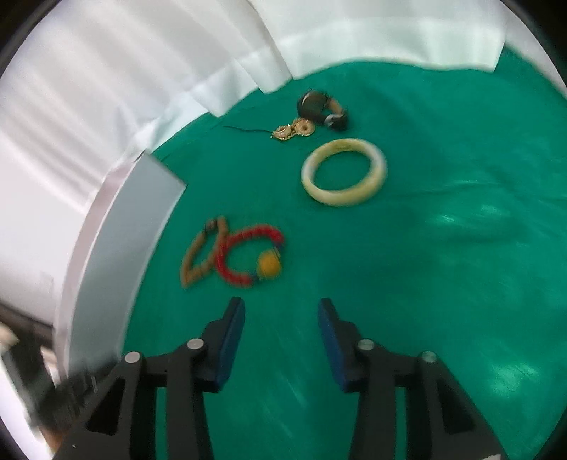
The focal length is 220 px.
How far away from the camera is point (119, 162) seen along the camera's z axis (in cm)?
52.1

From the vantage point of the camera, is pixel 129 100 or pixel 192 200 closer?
pixel 192 200

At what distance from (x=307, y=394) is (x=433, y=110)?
0.972 ft

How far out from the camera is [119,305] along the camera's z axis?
0.27 meters

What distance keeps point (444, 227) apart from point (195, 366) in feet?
0.56

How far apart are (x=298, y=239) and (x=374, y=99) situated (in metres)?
0.20

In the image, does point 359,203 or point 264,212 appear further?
point 264,212

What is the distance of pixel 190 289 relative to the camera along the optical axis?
0.23 metres

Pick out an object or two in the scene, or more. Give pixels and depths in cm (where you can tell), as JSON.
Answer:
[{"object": "red bead bracelet", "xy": [248, 258]}, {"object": "pale jade bangle", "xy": [343, 172]}, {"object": "green cloth", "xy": [442, 283], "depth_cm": 11.5}, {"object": "box wall", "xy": [117, 248], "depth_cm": 26.2}, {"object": "wooden bead bracelet", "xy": [202, 255]}]

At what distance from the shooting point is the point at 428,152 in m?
0.15

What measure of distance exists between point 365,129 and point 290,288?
0.18m

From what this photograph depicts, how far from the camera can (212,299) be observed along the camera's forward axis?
0.20 meters

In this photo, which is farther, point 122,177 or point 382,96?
point 122,177

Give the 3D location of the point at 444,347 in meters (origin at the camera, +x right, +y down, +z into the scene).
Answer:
(0.103, 0.067, 0.098)

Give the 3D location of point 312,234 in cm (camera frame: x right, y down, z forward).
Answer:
(2.5, -0.7, 18.1)

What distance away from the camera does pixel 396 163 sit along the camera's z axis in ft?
0.54

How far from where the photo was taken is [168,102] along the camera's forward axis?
40.5 centimetres

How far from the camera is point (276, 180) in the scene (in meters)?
0.23
